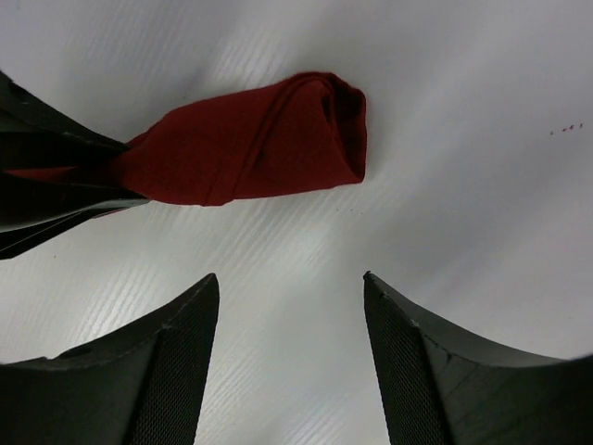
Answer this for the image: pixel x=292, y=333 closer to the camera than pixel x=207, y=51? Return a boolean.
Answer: False
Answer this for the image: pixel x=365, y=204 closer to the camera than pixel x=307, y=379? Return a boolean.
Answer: True
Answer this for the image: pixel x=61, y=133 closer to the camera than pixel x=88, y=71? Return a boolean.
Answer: True
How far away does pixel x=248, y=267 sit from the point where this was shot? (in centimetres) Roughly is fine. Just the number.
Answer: 23
